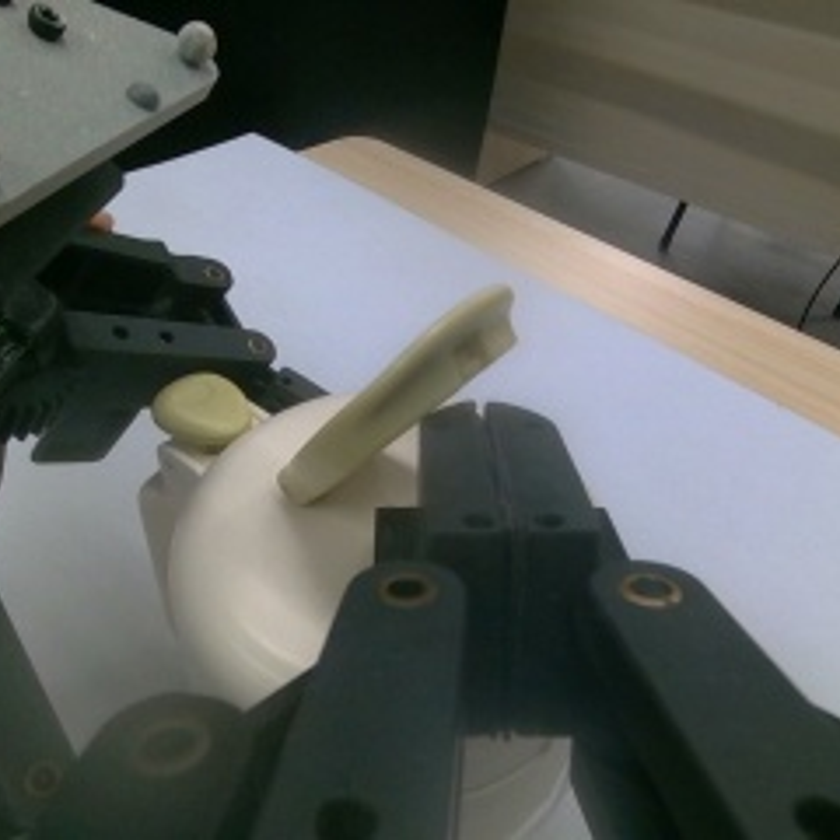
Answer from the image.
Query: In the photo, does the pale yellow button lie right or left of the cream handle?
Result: left
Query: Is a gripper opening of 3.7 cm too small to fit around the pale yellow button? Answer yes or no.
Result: no
